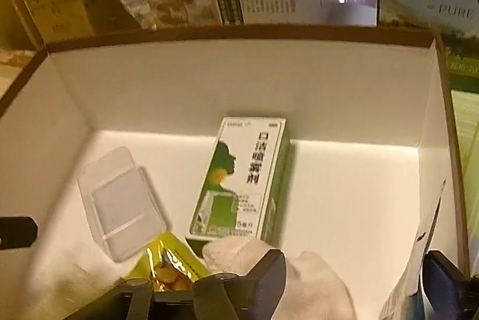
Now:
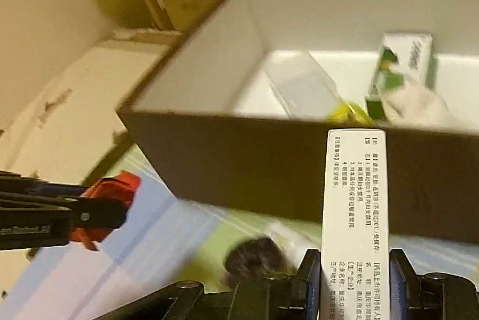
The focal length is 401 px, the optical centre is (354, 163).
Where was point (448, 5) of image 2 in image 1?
[308, 79]
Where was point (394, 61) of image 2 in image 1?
[228, 169]
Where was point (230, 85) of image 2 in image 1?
[45, 190]
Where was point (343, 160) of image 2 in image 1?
out of view
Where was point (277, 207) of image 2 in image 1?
out of view
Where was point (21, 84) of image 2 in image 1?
out of view
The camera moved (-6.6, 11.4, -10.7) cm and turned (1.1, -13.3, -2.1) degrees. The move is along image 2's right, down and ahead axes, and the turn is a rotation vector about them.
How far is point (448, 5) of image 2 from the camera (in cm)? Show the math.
In image 1: (308, 79)
Lens distortion: too large to triangulate
Estimated depth ≈ 40.3 cm
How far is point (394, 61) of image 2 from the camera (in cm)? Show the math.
In image 1: (228, 169)
Lens distortion: small
Corrected for the turn = (228, 169) rotated by (-1.1, 13.3, 2.1) degrees = (325, 174)
Disparity in y = 174 - 61 = 113 px
Pixels from centre = 174 - 163 = 11 px
Depth = (focal length * move down - pixels from centre * move ahead) / disparity = (401 * 11.4 - 11 * (-10.7)) / 113 = (4571.4 - (-117.7)) / 113 = 4689.1 / 113 = 41.5 cm
